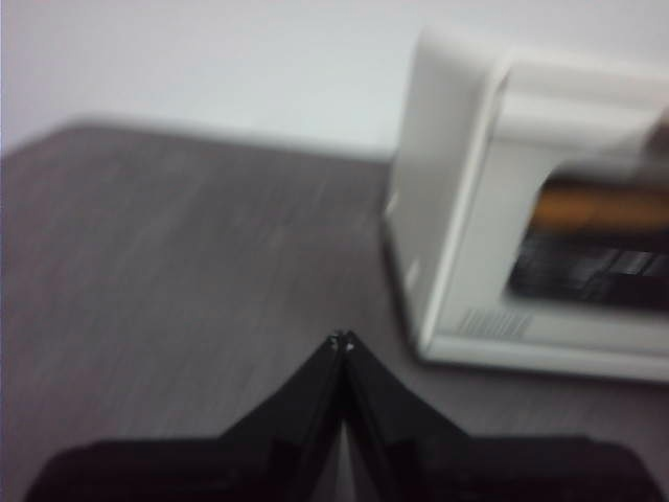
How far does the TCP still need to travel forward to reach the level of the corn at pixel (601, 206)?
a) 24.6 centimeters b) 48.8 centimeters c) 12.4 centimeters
c
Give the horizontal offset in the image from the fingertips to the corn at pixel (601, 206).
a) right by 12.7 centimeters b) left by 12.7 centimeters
a
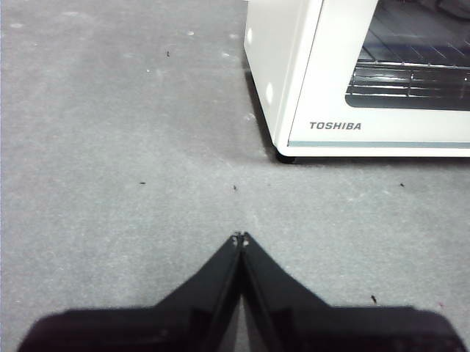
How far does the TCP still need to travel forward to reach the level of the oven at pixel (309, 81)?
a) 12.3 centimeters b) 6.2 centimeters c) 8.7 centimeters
a
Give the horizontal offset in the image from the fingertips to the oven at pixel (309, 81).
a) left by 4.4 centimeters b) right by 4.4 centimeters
b
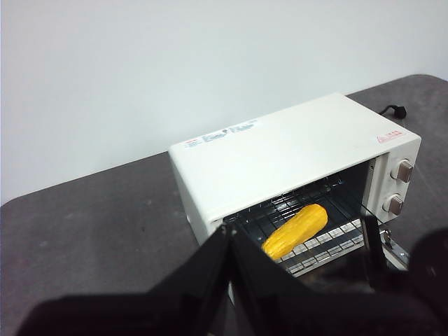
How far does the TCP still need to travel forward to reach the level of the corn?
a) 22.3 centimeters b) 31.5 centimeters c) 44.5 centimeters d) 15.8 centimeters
b
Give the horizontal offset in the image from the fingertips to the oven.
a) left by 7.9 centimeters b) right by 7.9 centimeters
b
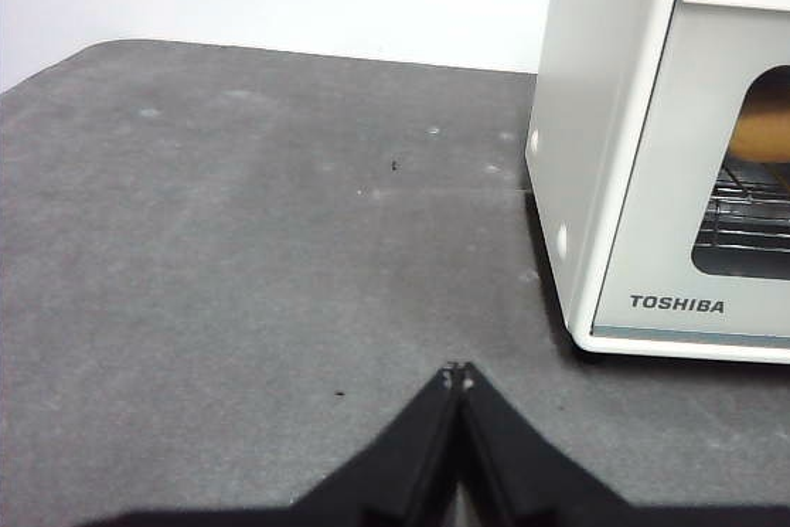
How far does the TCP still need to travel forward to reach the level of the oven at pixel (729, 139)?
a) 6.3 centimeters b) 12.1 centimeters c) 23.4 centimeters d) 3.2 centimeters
b
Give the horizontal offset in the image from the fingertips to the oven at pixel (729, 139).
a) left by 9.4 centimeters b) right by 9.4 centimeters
b
